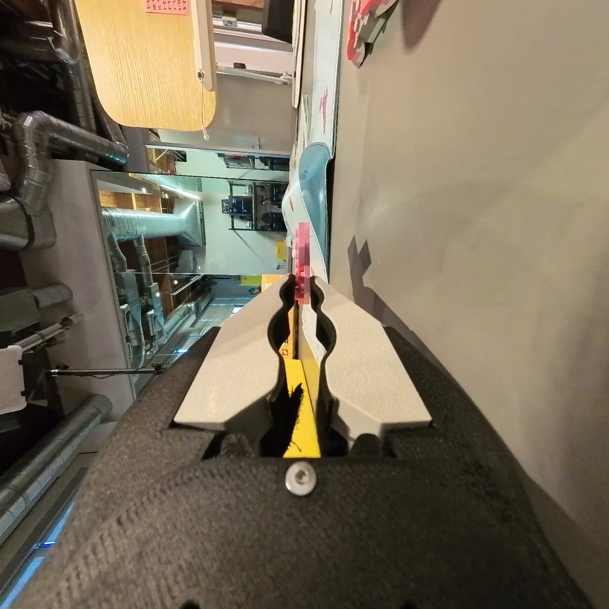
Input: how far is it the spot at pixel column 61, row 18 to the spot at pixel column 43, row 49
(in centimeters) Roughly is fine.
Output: 30
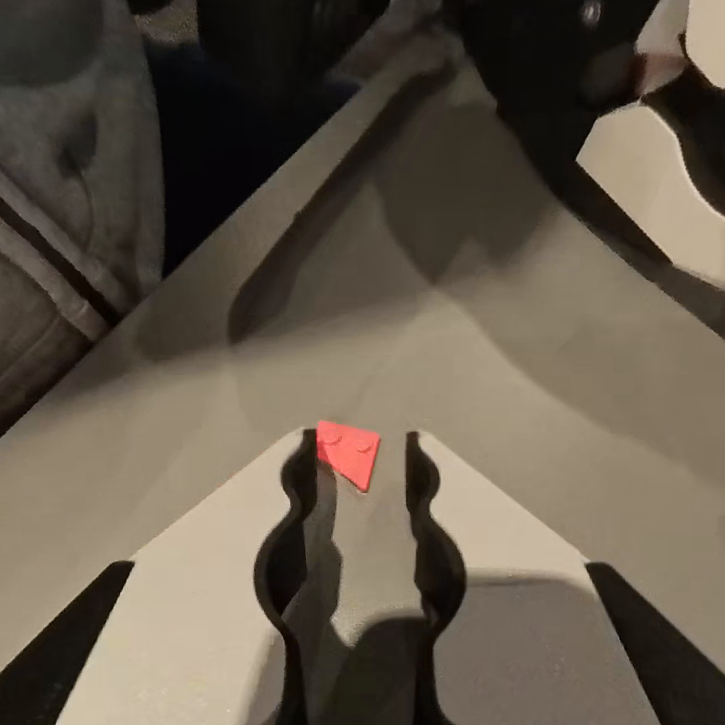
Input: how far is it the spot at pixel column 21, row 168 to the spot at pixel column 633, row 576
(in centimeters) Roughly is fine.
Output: 17
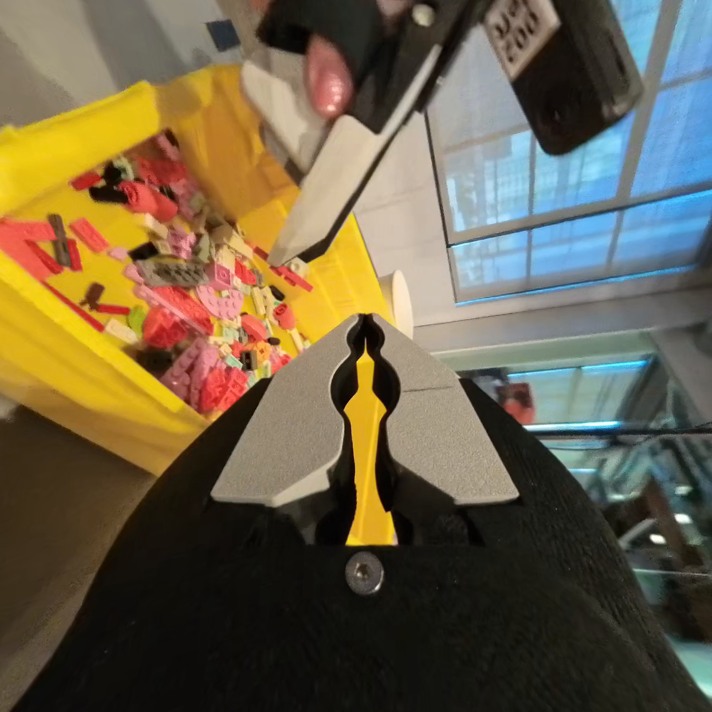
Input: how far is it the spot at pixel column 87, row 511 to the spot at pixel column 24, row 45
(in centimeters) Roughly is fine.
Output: 22
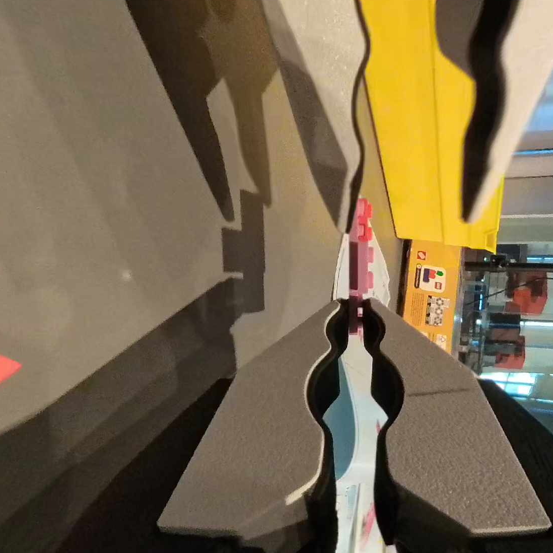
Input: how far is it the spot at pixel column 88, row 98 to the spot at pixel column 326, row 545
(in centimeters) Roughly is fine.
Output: 23
